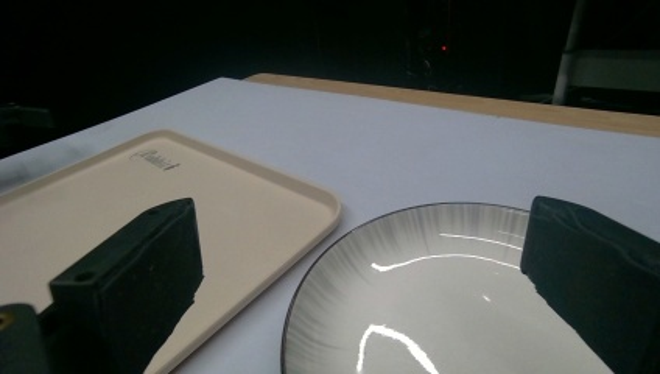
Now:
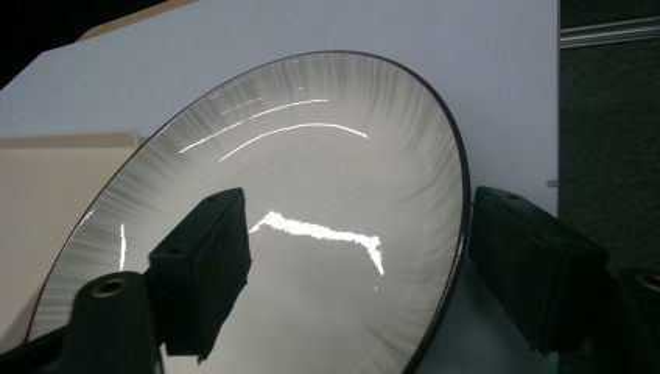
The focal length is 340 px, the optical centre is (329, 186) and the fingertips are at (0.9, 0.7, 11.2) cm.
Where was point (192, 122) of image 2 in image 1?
[414, 219]
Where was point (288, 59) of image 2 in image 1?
[523, 212]
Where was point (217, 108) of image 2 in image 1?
[438, 217]
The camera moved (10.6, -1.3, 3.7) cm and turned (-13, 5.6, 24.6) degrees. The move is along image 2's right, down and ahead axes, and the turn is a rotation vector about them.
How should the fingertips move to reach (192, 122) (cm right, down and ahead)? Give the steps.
Same point in image 1: (414, 219)
Lens distortion: small
With the camera's turn undone = (414, 219) rotated by (13, -5.6, -24.6) degrees = (371, 113)
Parallax in x = 371 - 192 = 179 px
Pixels from centre = 371 - 329 = 42 px
Depth = (focal length · move right - pixels from centre · move ahead) / parallax = (340 · 10.6 - 42 · 3.7) / 179 = (3604 - 155.4) / 179 = 3448.6 / 179 = 19.3 cm
Right of the camera = (x - centre x) · depth / focal length = (192 - 329) · 19.3 / 340 = -7.8 cm
Down from the camera = (y - centre y) · depth / focal length = (122 - 186) · 19.3 / 340 = -3.6 cm
From the fingertips = (right, down, depth) - fingertips = (-7.8, -3.6, 19.3) - (0.9, 0.7, 11.2) = (-8.7, -4.3, 8.1) cm
Between the fingers? no
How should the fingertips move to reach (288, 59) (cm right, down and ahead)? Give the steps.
Same point in image 1: (523, 212)
Lens distortion: small
With the camera's turn undone = (523, 212) rotated by (13, -5.6, -24.6) degrees = (465, 62)
Parallax in x = 465 - 288 = 177 px
Pixels from centre = 465 - 329 = 136 px
Depth = (focal length · move right - pixels from centre · move ahead) / parallax = (340 · 10.6 - 136 · 3.7) / 177 = (3604 - 503.2) / 177 = 3100.8 / 177 = 17.5 cm
Right of the camera = (x - centre x) · depth / focal length = (288 - 329) · 17.5 / 340 = -2.1 cm
Down from the camera = (y - centre y) · depth / focal length = (59 - 186) · 17.5 / 340 = -6.5 cm
From the fingertips = (right, down, depth) - fingertips = (-2.1, -6.5, 17.5) - (0.9, 0.7, 11.2) = (-3.0, -7.2, 6.3) cm
Between the fingers? no
